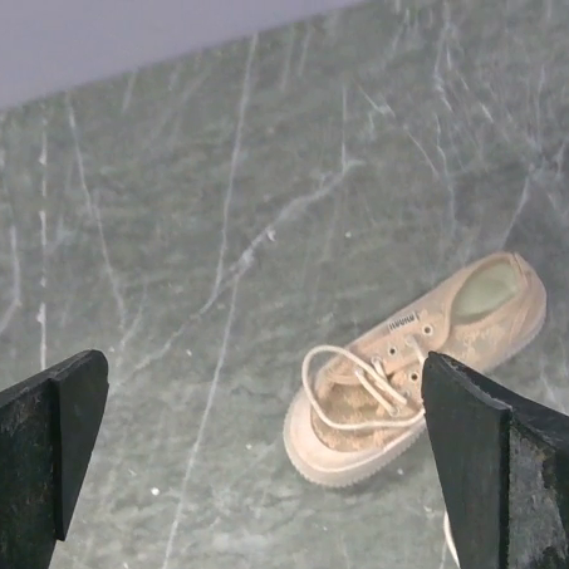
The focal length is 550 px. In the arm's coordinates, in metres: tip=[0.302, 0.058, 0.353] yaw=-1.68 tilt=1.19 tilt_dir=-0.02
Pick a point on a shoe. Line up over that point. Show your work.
Shoe: pixel (353, 421)
Spot straight below the gripper: (364, 438)
Offset right in the picture ≈ -0.007 m
Offset up in the picture ≈ 0.012 m
Picture right, in the arm's axes = (cos(yaw), sin(yaw)) = (cos(-1.68), sin(-1.68)) = (-0.109, -0.994)
Picture up, in the arm's axes = (-sin(yaw), cos(yaw)) = (0.994, -0.109)
Move = offset right · picture right + offset up · picture up = -0.007 · (-0.109, -0.994) + 0.012 · (0.994, -0.109) = (0.013, 0.006) m
New position = tip + move = (0.302, 0.058) + (0.013, 0.006) = (0.315, 0.064) m
Length of the move = √(0.013² + 0.006²) = 0.014 m
Lined up already (within 0.02 m)? 0.014 < 0.02, so yes
